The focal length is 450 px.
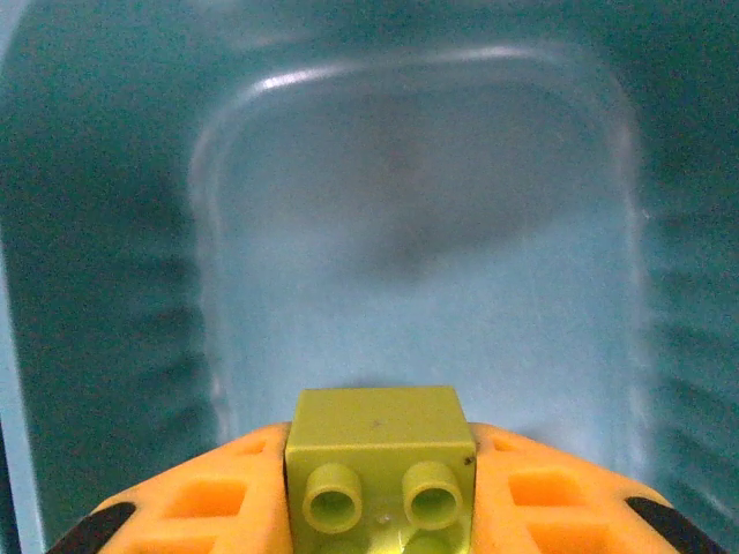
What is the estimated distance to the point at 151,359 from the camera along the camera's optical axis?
0.405 feet

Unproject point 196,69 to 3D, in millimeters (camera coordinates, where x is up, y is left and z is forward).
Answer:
(55, 47, 120)

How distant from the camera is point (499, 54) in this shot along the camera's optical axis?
13.0cm

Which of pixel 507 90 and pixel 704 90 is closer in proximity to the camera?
pixel 704 90

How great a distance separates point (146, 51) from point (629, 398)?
16.4 centimetres

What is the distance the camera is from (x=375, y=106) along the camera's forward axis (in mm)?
137

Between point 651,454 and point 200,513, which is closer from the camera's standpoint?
point 200,513

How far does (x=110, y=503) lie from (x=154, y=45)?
97 millimetres

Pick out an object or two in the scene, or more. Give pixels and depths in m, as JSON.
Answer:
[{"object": "light green brick", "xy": [375, 429], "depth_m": 0.075}, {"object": "teal tub", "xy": [104, 231], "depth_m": 0.111}]

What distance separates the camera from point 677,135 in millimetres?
115

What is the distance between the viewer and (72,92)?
0.319ft

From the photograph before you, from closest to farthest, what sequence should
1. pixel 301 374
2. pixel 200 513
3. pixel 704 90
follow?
pixel 200 513, pixel 704 90, pixel 301 374

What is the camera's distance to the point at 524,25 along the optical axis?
0.122 m

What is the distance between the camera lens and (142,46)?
0.103 metres

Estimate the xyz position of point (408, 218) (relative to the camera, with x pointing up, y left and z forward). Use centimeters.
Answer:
(1.8, -1.1, 14.0)

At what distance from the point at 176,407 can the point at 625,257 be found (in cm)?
14.0

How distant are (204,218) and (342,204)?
44 mm

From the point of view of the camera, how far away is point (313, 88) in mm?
136
